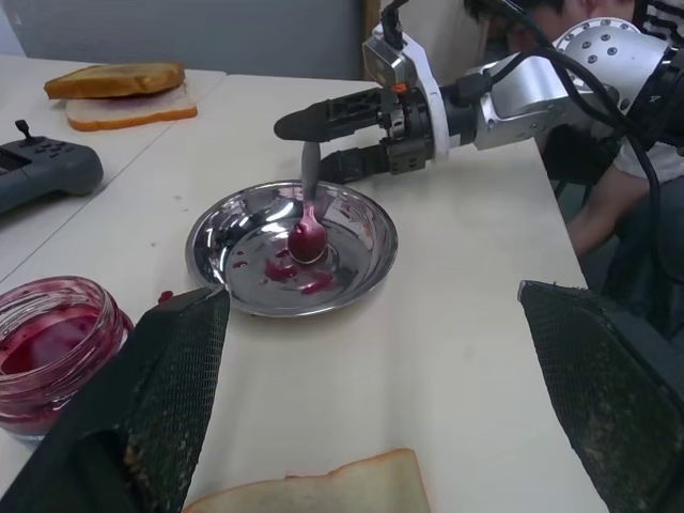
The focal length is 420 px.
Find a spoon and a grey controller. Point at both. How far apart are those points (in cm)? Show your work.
Spoon: pixel (307, 241), depth ≈ 29.2 cm
Grey controller: pixel (39, 166), depth ≈ 33.1 cm
Difference across the image ≈ 22.5 cm
Depth difference = 33.1 - 29.2 = 3.9 cm
Total distance = sqrt(difference across the image^2 + depth difference^2) = sqrt(22.5^2 + 3.9^2) = 22.8 cm
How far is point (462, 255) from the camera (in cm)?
31.0
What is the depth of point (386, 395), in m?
0.225
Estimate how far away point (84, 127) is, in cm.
47.2
